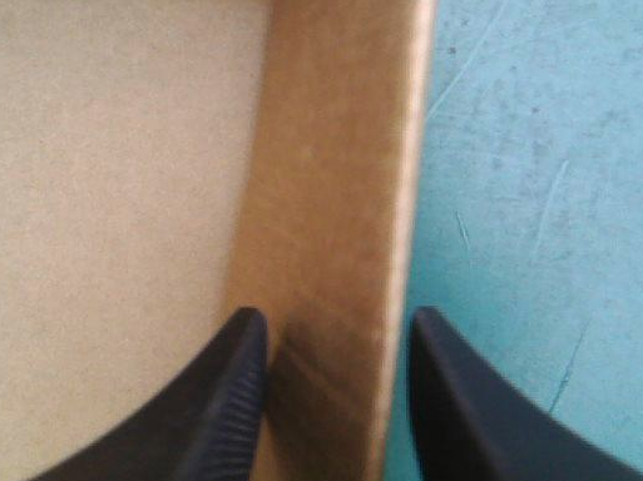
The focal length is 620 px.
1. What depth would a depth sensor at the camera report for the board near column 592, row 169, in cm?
Maybe 18.9 cm.
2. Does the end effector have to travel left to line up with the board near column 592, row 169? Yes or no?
no
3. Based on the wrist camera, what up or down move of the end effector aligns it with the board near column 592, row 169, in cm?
It's 1.2 cm up.
